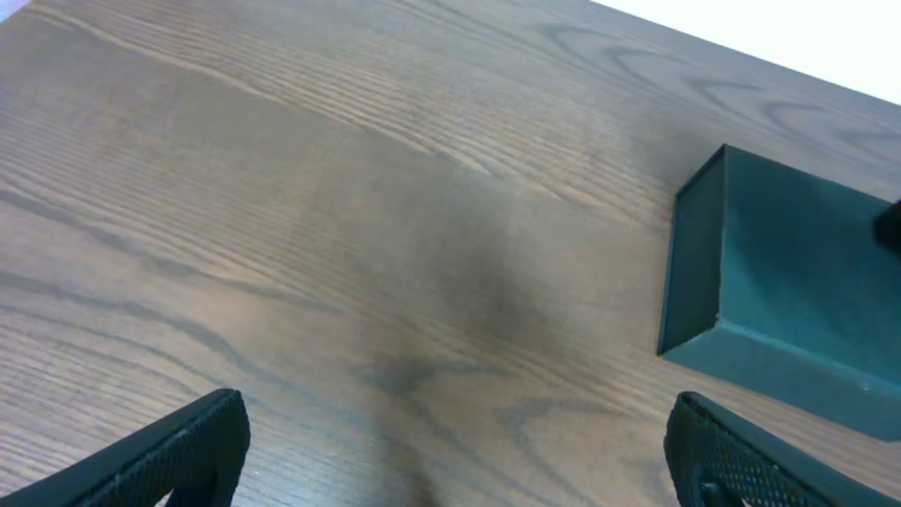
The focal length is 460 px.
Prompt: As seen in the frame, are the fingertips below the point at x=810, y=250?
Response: yes

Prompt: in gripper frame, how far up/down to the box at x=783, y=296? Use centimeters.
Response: down 10.0 cm

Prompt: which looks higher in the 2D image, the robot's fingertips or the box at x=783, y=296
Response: the box at x=783, y=296

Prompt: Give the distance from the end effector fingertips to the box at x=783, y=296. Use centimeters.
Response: ~33.3 cm

